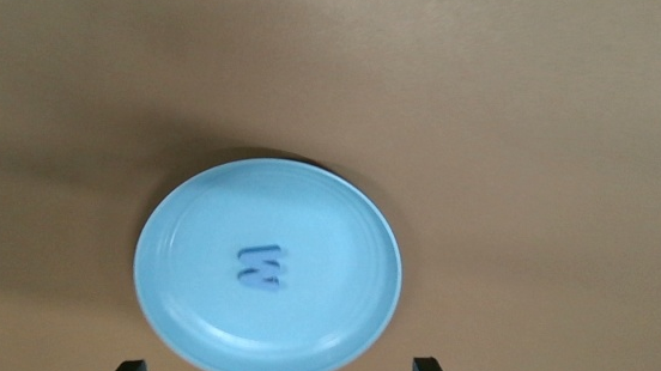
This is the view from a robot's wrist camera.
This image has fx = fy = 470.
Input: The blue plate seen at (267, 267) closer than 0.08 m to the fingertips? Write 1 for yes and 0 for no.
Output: 0
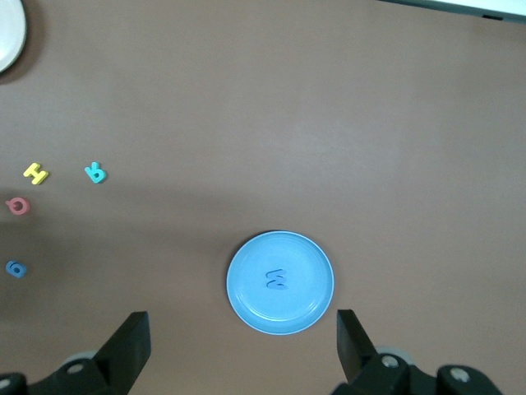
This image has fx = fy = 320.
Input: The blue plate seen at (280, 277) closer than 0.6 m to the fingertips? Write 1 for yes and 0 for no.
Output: 1
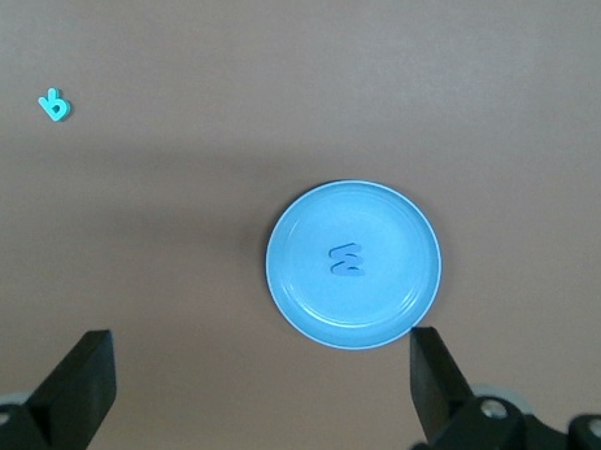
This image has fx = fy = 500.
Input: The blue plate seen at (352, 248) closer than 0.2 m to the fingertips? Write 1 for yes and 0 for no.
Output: 0
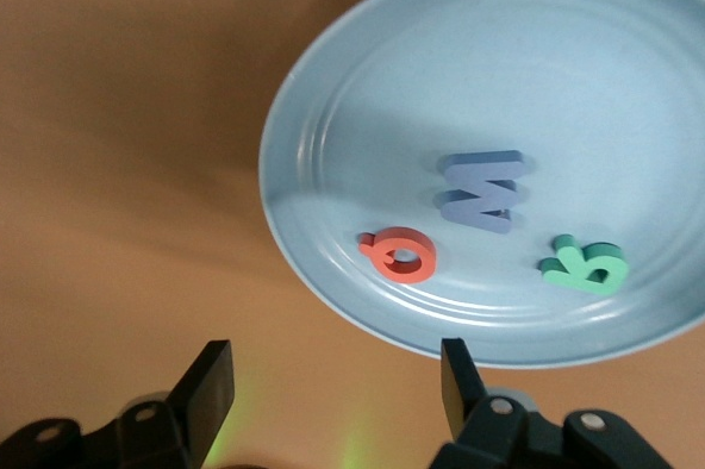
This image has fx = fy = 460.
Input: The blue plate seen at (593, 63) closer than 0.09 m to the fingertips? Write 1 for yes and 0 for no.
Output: 0
